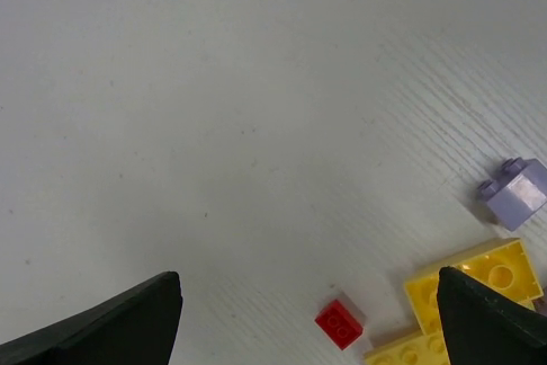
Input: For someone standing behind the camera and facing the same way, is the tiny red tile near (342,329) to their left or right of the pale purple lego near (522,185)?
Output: left
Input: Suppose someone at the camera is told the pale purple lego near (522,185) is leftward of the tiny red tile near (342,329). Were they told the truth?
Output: no
